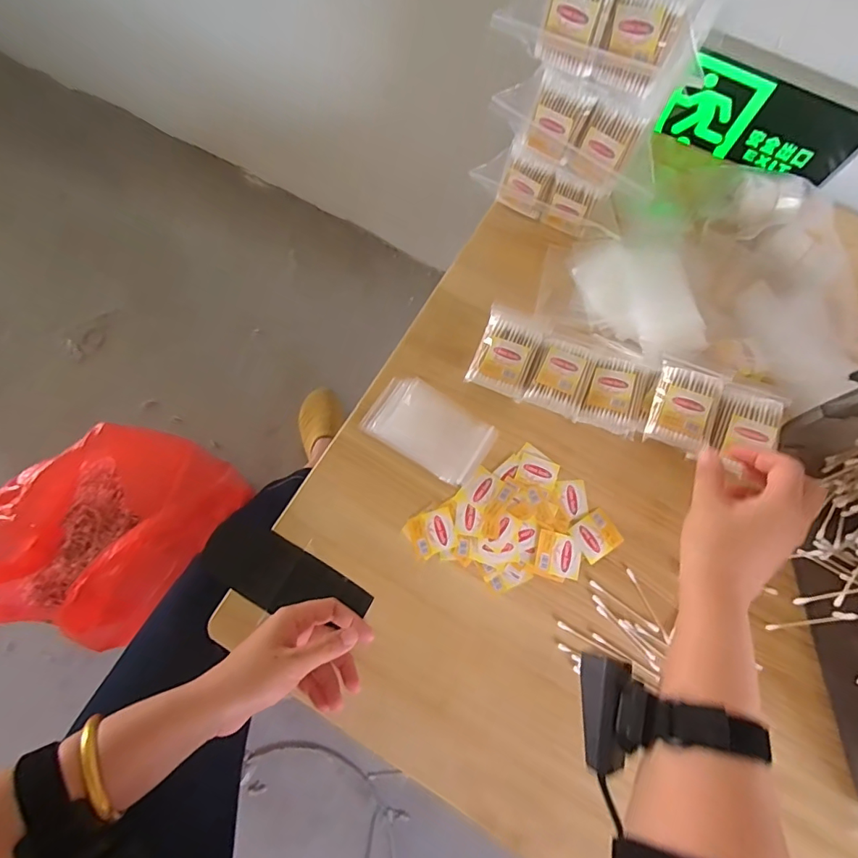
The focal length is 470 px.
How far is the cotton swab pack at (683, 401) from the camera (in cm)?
45.6
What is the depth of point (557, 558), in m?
0.45
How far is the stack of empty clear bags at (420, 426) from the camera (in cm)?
48.2
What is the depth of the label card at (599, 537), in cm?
45.8
